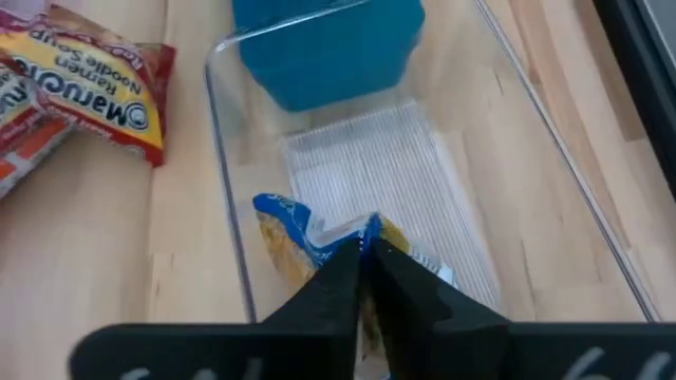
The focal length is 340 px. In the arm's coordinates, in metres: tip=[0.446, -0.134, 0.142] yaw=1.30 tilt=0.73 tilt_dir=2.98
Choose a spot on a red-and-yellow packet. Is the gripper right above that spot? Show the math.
Red-and-yellow packet: pixel (92, 70)
Spot straight below the gripper: (370, 288)
Offset right in the image ≈ -0.181 m
Offset up in the image ≈ 0.136 m
Image right, in the arm's axes = (cos(yaw), sin(yaw)) = (cos(1.30), sin(1.30)) = (0.267, 0.964)
Image up, in the arm's axes = (-sin(yaw), cos(yaw)) = (-0.964, 0.267)
Move = offset right * image right + offset up * image up = -0.181 * (0.267, 0.964) + 0.136 * (-0.964, 0.267) = (-0.179, -0.138) m
Goal = tip + move = (0.446, -0.134) + (-0.179, -0.138) = (0.267, -0.272) m
Distance to move = sqrt((-0.179)^2 + (-0.138)^2) = 0.226 m
Lined up (within 0.02 m)? 0.226 >= 0.02, so no
